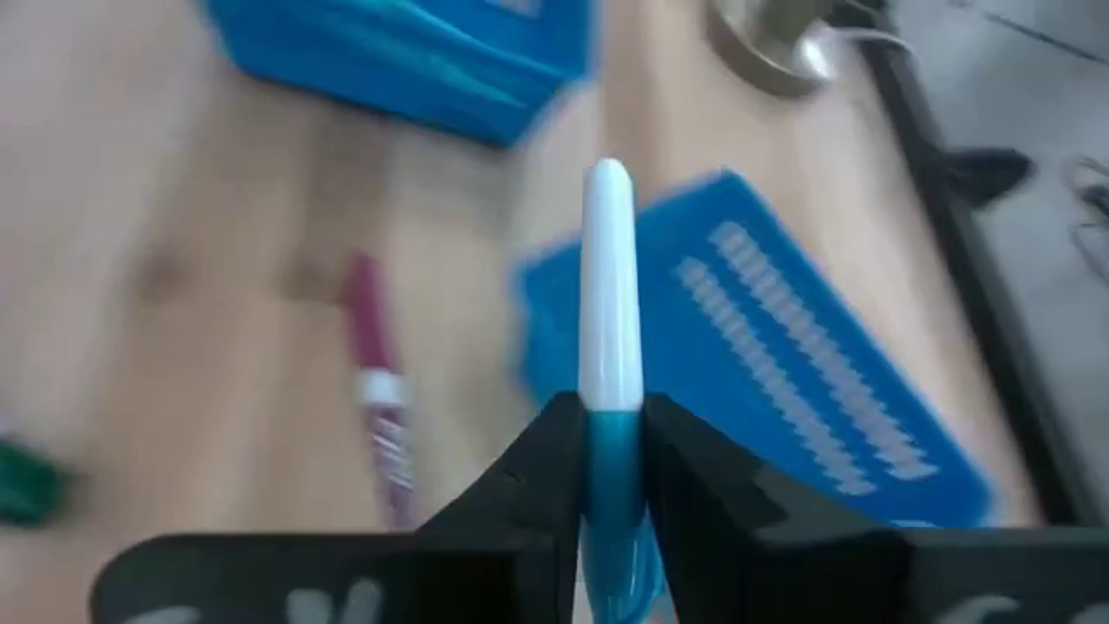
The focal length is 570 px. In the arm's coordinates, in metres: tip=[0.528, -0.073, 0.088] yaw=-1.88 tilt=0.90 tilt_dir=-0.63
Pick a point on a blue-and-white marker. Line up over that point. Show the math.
Blue-and-white marker: at (605, 312)
Where the gripper would land: (611, 410)
Gap right in the picture ≈ -0.001 m
Gap up in the picture ≈ 0.020 m
Picture right, in the arm's axes = (cos(yaw), sin(yaw)) = (cos(-1.88), sin(-1.88)) = (-0.304, -0.953)
Picture up, in the arm's axes = (-sin(yaw), cos(yaw)) = (0.953, -0.304)
Move = gap right × picture right + gap up × picture up = -0.001 × (-0.304, -0.953) + 0.020 × (0.953, -0.304) = (0.019, -0.005) m
Goal = tip + move = (0.528, -0.073) + (0.019, -0.005) = (0.547, -0.078) m
Distance to move = √(0.019² + (-0.005)²) = 0.01965 m
Lined up before the move (within 0.02 m)? 0.01965 < 0.02, so yes
